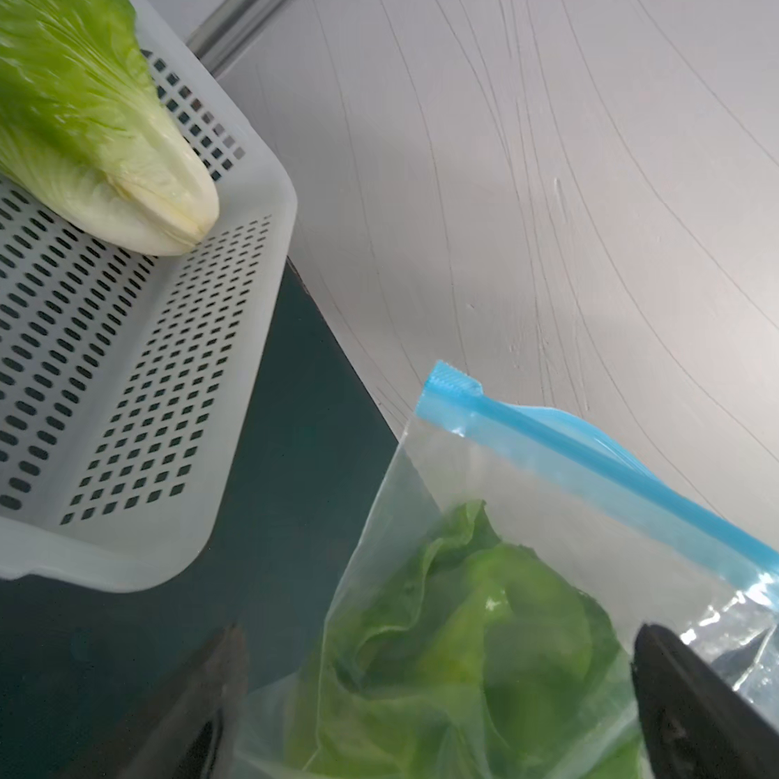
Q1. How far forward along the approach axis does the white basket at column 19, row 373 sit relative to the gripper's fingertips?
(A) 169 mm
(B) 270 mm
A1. A

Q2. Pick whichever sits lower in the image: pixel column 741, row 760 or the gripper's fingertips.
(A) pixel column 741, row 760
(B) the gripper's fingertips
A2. A

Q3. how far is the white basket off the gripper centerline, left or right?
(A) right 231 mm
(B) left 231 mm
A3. B

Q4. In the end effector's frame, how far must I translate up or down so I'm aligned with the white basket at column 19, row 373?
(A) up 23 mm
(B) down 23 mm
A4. B

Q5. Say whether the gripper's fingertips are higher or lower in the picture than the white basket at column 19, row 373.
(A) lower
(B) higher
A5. A

